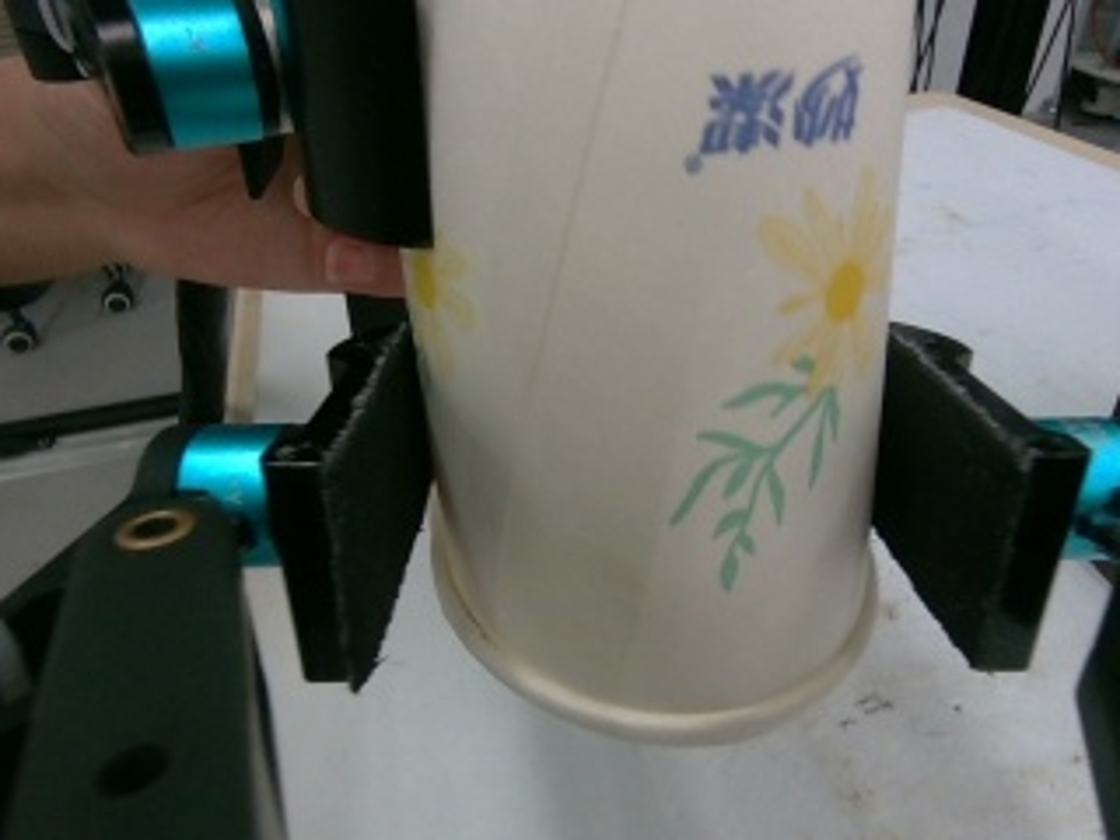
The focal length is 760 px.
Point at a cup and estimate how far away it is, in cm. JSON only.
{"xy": [645, 351], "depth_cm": 7.6}
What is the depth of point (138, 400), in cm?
150.1
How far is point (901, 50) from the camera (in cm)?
7.3
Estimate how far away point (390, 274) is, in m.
0.176
